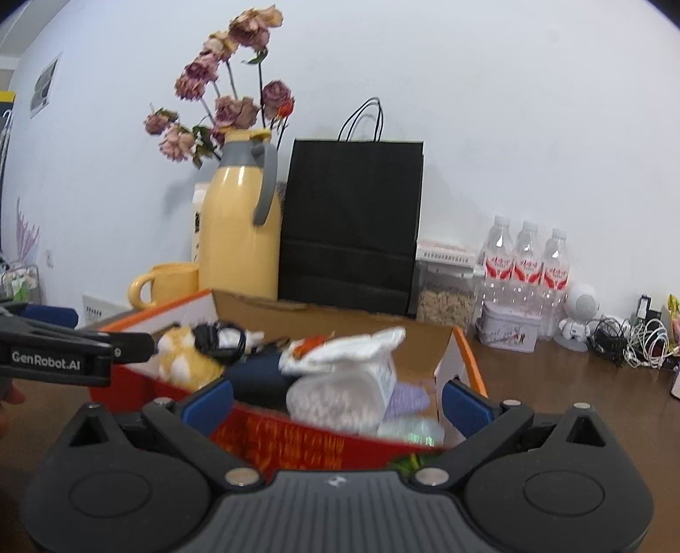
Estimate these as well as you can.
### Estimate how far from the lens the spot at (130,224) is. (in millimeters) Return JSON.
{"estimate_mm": 879}

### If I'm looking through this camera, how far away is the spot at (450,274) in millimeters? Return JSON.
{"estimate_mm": 503}

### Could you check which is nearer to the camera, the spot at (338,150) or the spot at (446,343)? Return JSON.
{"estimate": "spot at (446,343)"}

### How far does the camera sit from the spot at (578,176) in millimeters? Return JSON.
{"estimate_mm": 524}

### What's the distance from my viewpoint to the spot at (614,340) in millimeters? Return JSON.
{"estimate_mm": 467}

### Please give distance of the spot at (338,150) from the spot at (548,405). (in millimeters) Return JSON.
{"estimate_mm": 530}

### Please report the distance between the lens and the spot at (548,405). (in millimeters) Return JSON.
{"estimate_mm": 313}

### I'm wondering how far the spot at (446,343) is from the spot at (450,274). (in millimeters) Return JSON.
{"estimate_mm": 171}

